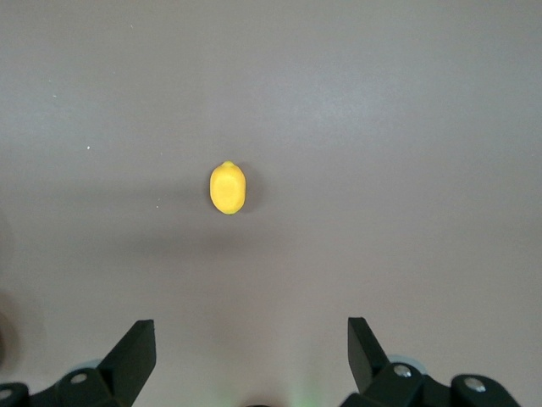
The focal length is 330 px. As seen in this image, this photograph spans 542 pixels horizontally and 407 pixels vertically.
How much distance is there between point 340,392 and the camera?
26.93 inches

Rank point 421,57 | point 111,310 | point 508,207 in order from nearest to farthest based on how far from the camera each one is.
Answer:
point 421,57, point 508,207, point 111,310

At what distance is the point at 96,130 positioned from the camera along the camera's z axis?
57.8cm

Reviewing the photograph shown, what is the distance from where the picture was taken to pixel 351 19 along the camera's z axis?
534 millimetres

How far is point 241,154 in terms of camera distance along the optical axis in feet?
1.92

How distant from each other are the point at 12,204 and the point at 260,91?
20.01 inches

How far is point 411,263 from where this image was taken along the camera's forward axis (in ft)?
2.04

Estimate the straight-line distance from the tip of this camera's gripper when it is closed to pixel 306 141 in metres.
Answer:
0.45

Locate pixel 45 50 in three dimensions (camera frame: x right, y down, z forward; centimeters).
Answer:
(-38.7, -26.2, 55.2)

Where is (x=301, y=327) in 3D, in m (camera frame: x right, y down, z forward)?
(0.056, 0.245, 0.654)

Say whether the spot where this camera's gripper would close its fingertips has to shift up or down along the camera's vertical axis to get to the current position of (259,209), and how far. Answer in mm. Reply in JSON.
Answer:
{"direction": "up", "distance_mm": 50}

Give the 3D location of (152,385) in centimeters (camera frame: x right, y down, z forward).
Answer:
(-25.4, 38.1, 68.7)

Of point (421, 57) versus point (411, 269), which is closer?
point (421, 57)

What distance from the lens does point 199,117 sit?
0.57 meters

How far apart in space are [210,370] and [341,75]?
627 millimetres

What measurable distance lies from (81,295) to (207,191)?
13.19 inches

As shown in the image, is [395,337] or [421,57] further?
[395,337]

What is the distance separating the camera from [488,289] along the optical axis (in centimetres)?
62.9

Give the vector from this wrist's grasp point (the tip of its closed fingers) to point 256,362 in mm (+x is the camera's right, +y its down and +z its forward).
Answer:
(-24, 265, 508)

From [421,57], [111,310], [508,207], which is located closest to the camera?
[421,57]

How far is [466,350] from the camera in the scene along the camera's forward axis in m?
0.66

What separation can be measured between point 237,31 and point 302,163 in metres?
0.24

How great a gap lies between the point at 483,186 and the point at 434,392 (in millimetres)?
595

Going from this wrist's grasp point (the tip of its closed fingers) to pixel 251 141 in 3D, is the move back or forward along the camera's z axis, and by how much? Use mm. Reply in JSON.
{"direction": "forward", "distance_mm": 415}

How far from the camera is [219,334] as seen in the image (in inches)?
25.96

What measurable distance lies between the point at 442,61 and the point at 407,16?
0.09 m
